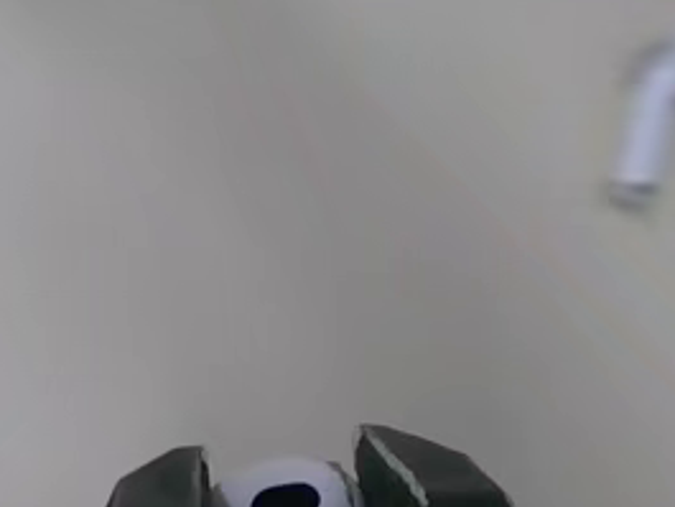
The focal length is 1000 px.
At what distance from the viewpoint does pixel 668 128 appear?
0.507 feet

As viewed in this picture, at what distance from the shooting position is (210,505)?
0.083 metres

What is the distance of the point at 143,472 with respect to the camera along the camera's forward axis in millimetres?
85

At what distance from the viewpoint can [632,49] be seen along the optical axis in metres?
0.158

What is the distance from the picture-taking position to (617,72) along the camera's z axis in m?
0.157
